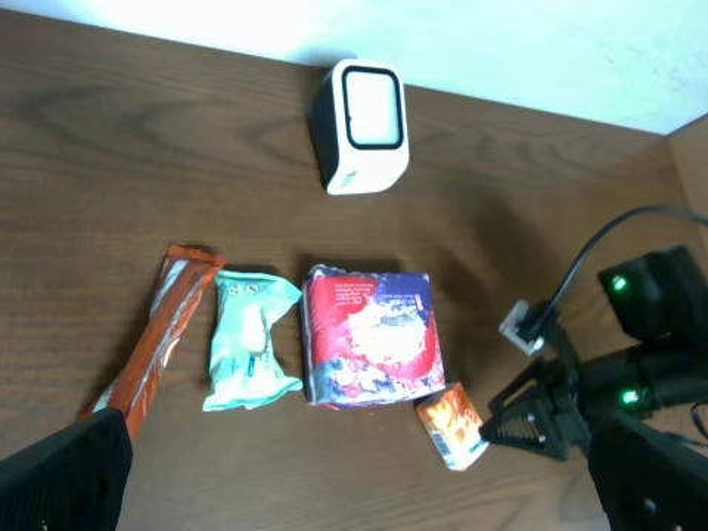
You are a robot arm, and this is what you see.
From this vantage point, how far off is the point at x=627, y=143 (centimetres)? 89.0
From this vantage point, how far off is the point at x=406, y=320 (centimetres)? 45.6
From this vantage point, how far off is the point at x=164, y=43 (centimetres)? 49.1
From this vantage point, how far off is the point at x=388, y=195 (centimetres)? 57.3
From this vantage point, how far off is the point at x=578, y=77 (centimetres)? 70.3
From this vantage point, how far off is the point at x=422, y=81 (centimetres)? 64.8
